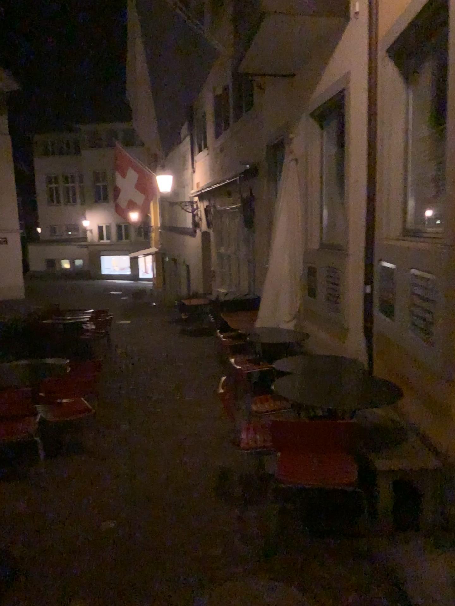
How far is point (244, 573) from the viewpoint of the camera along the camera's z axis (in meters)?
2.52

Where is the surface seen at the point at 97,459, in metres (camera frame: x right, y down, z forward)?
(-1.06, 1.33, 4.14)

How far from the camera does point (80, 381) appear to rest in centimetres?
403

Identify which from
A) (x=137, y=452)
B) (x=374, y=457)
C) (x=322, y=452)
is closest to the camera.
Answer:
(x=322, y=452)

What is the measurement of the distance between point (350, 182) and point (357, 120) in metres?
0.55

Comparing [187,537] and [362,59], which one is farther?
[362,59]

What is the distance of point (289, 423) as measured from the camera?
2551mm

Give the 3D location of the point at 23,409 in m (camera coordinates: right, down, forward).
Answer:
(-1.44, 0.80, 3.59)

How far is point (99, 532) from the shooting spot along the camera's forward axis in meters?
3.01

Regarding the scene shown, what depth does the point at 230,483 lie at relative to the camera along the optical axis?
3.53m

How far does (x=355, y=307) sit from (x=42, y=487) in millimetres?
3069

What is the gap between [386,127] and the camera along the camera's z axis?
3814 mm

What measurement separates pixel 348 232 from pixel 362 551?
2999mm

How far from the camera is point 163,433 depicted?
4.72 m

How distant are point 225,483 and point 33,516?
126 centimetres

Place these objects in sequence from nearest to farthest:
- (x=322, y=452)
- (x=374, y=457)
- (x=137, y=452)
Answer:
(x=322, y=452) < (x=374, y=457) < (x=137, y=452)

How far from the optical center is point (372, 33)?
418cm

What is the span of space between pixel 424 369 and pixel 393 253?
3.17 feet

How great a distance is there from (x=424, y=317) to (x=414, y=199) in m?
1.05

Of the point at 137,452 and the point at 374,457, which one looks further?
the point at 137,452

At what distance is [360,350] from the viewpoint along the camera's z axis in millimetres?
4793

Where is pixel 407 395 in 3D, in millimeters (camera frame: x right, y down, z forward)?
(1232, 674, 3445)
